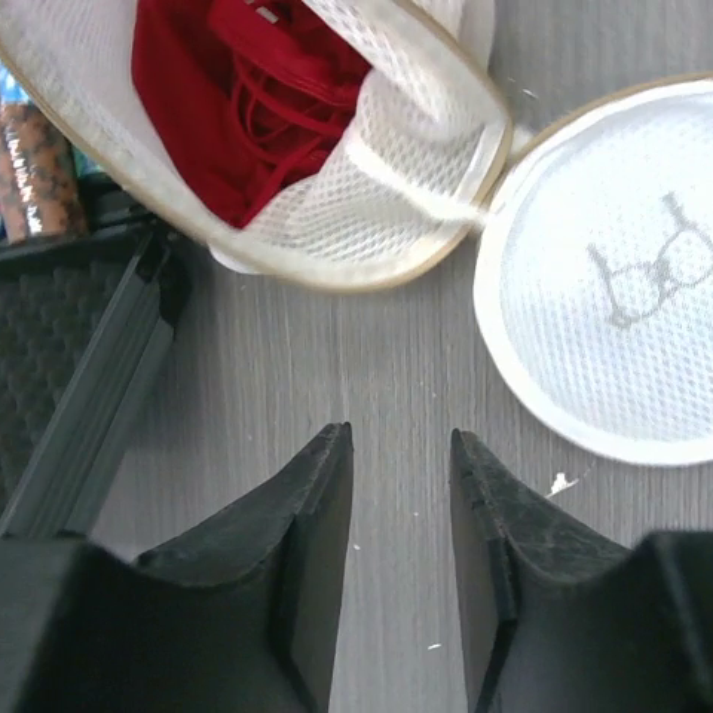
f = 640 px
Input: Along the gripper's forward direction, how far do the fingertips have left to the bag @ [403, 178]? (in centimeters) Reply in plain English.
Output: The approach depth from the fingertips to the bag @ [403, 178] is about 16.2 cm.
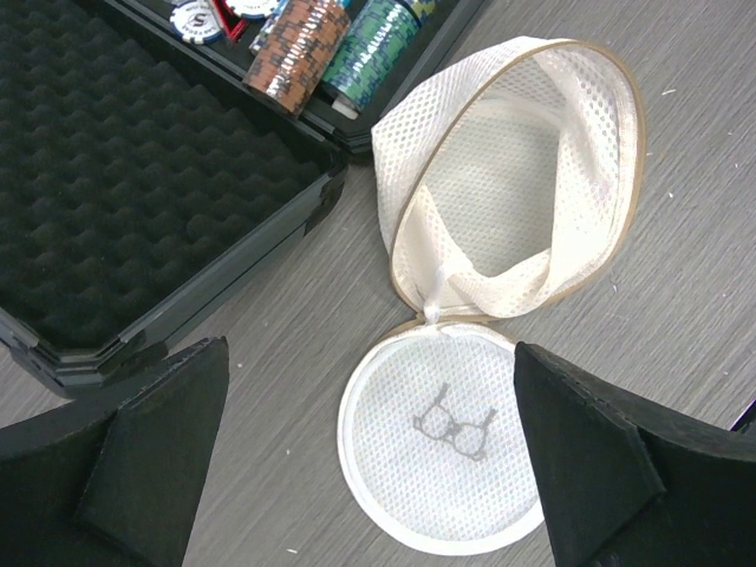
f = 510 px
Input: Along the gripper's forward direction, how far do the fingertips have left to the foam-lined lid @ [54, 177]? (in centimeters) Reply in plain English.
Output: The approach depth from the fingertips to the foam-lined lid @ [54, 177] is about 15.1 cm.
